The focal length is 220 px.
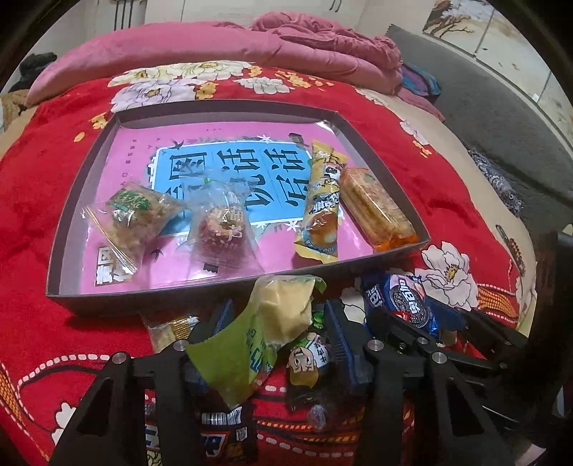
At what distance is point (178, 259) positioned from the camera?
0.457 ft

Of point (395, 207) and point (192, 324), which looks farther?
point (395, 207)

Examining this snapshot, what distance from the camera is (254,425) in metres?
0.096

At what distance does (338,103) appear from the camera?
0.331m

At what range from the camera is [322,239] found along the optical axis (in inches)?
6.13

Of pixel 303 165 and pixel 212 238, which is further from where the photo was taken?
pixel 303 165

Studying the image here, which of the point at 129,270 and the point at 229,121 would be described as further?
the point at 229,121

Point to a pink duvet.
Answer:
[215, 38]

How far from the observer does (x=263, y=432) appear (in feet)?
0.311

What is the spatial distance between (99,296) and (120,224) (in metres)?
0.049

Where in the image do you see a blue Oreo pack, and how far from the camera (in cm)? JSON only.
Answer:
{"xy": [401, 300], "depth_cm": 13.8}

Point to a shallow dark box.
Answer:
(62,229)

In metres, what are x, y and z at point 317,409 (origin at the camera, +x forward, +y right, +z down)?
(0.102, 0.020, 0.095)

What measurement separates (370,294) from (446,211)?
0.249 meters

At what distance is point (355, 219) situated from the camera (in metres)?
0.198

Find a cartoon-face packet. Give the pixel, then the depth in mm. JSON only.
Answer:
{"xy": [308, 357], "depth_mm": 108}

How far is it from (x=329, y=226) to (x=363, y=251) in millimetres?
49

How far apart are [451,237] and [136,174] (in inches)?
14.92

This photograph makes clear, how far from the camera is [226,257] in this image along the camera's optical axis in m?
0.133

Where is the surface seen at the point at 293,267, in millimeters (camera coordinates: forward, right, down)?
(158, 8, 15)

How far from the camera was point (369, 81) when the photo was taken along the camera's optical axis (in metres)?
0.646
